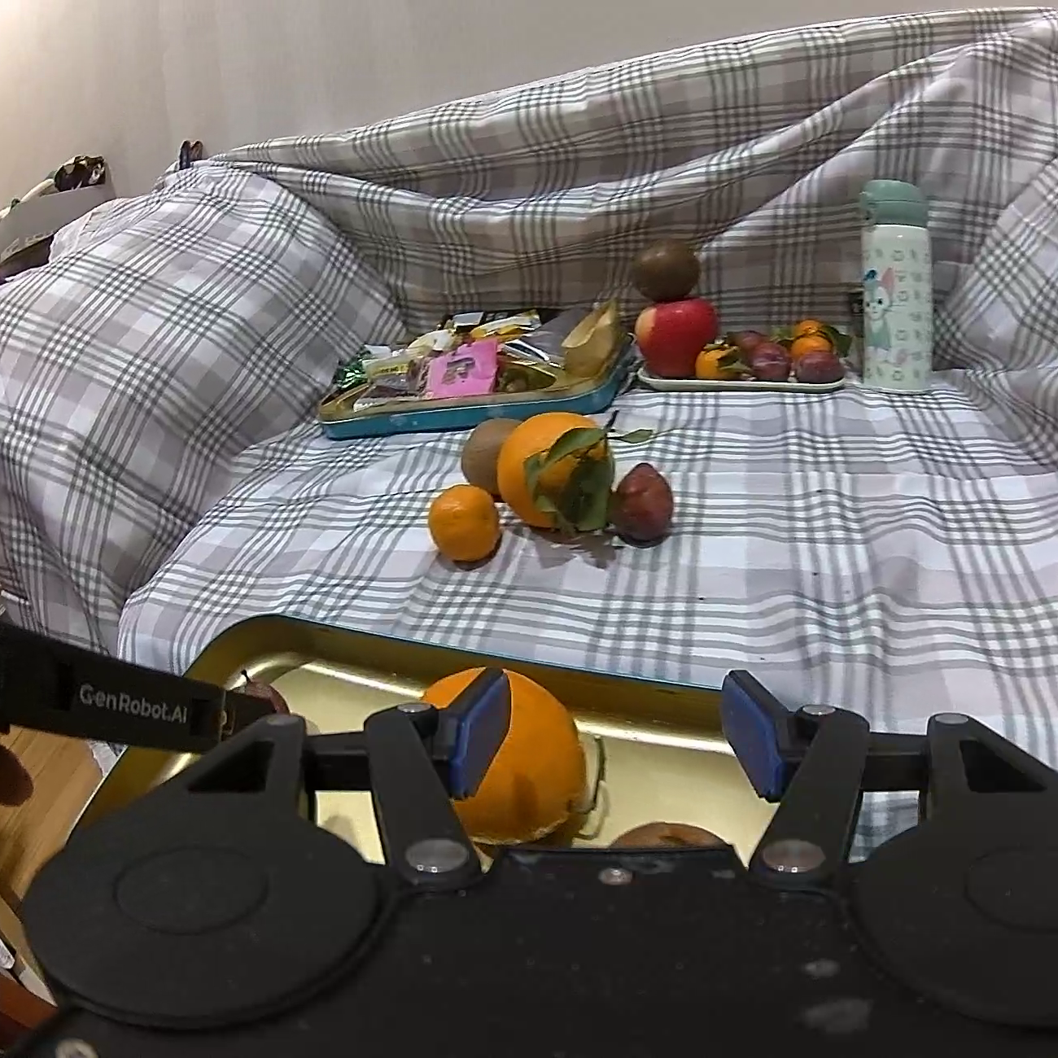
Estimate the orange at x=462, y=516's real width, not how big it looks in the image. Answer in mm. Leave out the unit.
42

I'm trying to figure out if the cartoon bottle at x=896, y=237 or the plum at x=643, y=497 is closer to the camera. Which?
plum

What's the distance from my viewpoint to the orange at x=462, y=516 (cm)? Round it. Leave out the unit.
34

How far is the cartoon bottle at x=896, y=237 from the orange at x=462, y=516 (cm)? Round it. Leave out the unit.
42

